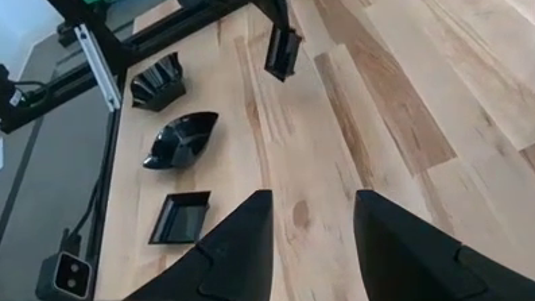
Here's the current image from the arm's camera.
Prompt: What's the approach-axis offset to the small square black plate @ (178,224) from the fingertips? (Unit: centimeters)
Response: 31.2cm

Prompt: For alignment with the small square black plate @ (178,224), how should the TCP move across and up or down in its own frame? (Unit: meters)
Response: 0.120m left and 0.206m down

